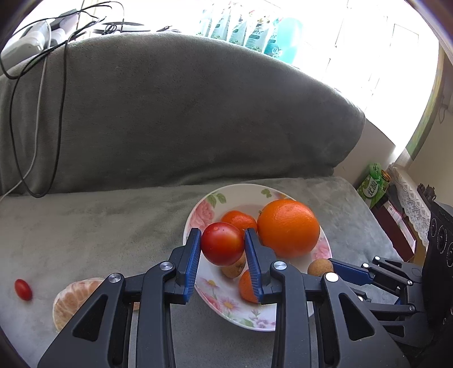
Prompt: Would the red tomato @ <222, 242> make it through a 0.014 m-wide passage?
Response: no

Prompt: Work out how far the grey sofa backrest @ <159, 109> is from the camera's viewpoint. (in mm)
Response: 175

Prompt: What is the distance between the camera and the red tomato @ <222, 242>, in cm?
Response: 10.7

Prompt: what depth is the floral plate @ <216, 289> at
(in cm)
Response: 13.5

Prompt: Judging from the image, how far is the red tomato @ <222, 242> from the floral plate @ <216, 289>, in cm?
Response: 6.2

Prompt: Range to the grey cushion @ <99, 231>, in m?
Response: 0.158

